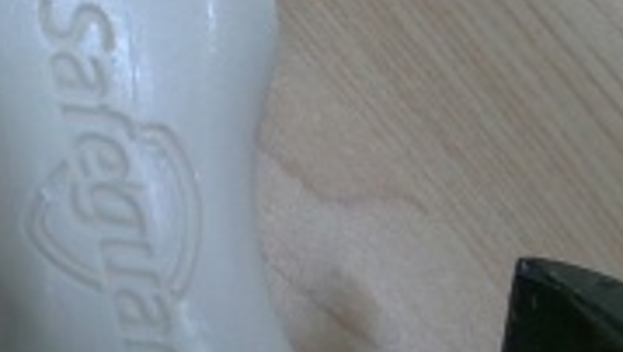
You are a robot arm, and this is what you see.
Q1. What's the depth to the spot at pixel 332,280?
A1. ~13.1 cm

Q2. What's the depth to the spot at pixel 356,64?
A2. ~13.9 cm

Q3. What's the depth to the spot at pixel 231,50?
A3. ~10.6 cm

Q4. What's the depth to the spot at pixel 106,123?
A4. ~9.5 cm

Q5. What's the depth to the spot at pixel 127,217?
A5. ~9.4 cm

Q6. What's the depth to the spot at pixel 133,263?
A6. ~9.3 cm

